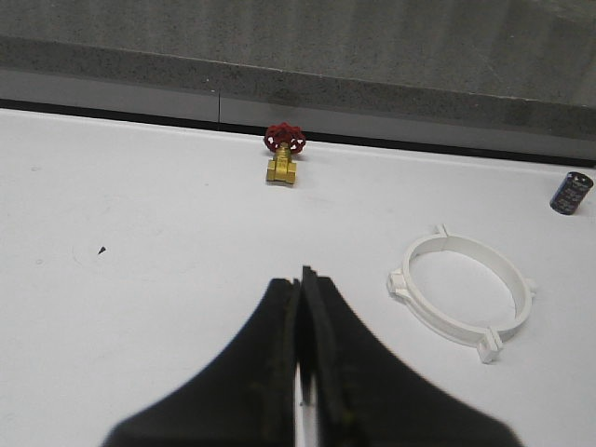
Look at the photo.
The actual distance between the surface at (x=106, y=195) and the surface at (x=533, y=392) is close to 17.3 in.
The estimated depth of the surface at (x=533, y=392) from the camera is 14.6 in.
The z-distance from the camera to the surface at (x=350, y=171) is 22.8 in.
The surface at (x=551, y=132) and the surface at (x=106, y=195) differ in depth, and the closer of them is the surface at (x=106, y=195).
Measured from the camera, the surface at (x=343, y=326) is 3.7 in away.
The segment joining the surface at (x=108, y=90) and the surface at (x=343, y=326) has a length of 22.3 in.
